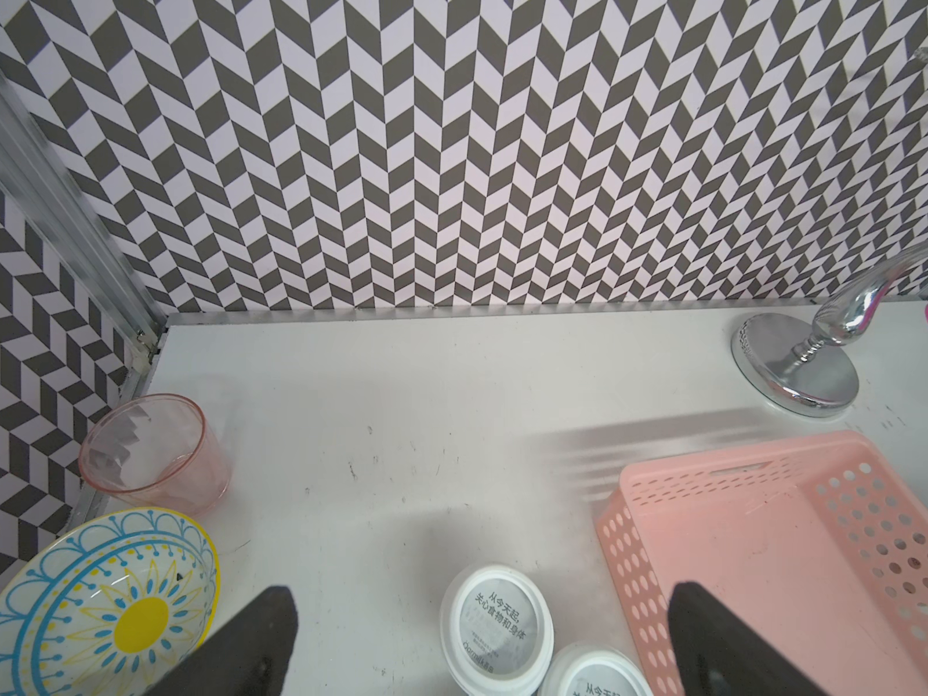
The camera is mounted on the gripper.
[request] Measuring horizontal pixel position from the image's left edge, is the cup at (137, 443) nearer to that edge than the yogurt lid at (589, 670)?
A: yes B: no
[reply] A
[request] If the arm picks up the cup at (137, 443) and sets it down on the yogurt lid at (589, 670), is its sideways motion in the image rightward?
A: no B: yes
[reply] B
